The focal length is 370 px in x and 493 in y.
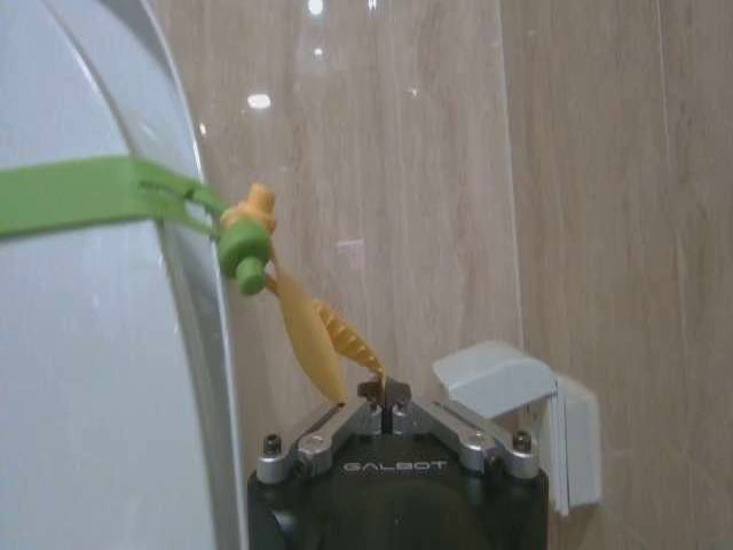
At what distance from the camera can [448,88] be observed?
0.610 metres

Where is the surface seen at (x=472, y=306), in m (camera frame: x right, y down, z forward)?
(0.172, 0.030, 0.615)

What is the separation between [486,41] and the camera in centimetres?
60.8

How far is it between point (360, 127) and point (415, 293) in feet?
0.742

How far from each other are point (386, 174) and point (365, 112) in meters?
0.084

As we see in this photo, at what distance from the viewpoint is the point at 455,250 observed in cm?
61.5

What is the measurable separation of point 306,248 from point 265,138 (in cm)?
14.8

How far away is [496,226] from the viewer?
0.612m

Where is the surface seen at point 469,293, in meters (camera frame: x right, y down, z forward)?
(0.166, 0.015, 0.615)

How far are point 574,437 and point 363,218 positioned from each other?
0.377m

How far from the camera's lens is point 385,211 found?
612 millimetres

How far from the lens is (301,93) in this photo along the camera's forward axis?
1.978ft

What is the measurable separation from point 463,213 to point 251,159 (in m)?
0.353

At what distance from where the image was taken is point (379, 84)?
609 millimetres

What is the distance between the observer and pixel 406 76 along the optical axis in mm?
609

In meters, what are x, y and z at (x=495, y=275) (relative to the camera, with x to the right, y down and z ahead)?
(0.210, -0.008, 0.613)

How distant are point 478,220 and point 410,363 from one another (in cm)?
21.1

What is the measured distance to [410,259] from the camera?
61.5cm
